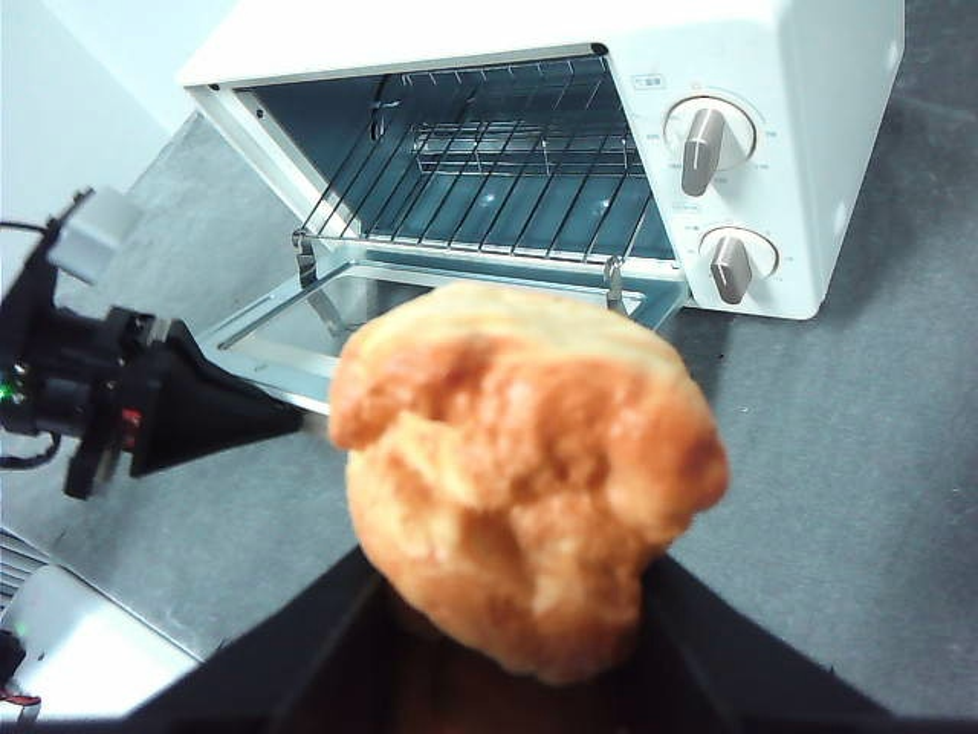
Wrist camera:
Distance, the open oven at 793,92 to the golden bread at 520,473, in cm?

That's roughly 23.1 cm.

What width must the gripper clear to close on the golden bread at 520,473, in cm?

Looks like 4.6 cm.

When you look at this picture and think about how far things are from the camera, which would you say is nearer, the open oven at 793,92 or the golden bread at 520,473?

Going with the golden bread.

